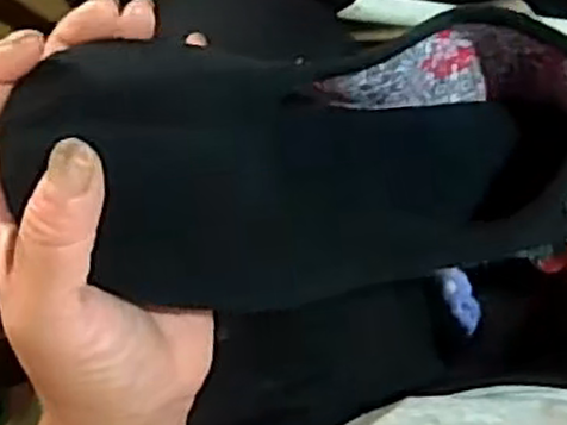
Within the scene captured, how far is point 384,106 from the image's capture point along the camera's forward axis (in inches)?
15.27

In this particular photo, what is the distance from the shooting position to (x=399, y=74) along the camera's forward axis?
1.216 feet

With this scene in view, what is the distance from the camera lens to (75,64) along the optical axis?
307 mm

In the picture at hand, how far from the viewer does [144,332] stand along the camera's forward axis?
31.8 centimetres

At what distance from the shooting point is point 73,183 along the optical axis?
0.280 meters

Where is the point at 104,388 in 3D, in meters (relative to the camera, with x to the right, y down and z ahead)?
(-0.059, 0.058, 0.310)

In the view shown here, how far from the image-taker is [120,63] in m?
0.309

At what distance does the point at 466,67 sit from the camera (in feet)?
1.296

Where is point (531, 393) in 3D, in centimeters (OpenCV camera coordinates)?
(12.8, 9.3, 48.1)

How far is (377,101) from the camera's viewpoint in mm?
382

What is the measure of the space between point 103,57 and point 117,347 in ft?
0.318

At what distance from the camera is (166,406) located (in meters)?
0.335

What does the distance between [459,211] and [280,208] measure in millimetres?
84

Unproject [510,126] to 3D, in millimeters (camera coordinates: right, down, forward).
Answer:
(100, -38, 403)
